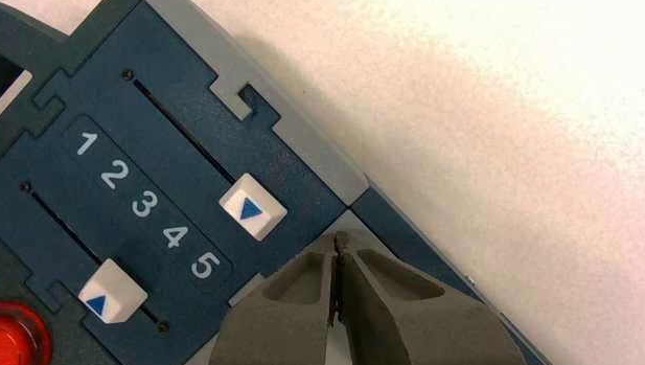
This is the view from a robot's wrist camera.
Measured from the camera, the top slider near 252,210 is 14.2 cm away.
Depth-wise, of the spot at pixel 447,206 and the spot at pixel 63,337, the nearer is the spot at pixel 63,337.
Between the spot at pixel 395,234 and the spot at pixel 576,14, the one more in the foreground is the spot at pixel 395,234.
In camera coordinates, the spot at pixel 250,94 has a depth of 14.9 cm.
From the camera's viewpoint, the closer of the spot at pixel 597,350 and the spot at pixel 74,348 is the spot at pixel 74,348.
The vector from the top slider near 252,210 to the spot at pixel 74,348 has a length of 8.8 cm.
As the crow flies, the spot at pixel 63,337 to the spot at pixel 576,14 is 27.3 cm.
